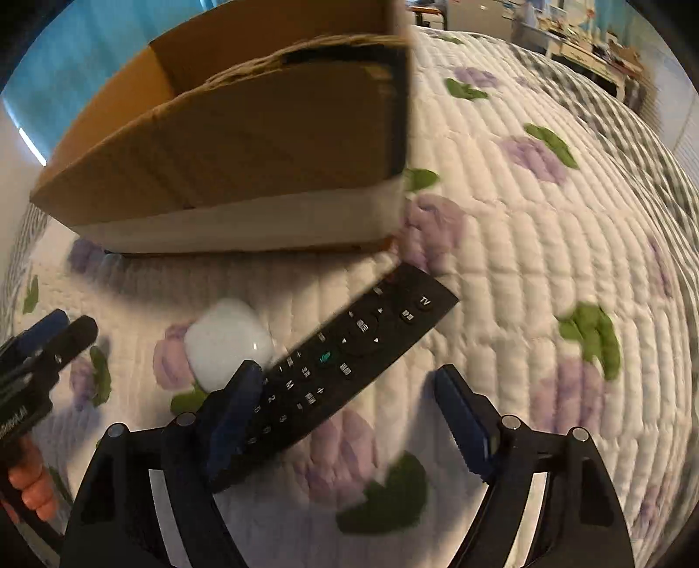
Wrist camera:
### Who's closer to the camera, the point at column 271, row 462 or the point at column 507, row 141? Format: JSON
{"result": "point at column 271, row 462"}

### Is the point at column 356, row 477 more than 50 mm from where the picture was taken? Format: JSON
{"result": true}

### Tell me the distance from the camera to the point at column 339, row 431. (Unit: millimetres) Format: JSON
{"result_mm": 108}

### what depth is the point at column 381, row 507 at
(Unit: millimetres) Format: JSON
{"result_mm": 93}

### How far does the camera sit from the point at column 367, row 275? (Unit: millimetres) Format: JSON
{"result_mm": 128}

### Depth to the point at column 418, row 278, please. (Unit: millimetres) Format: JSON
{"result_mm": 121}

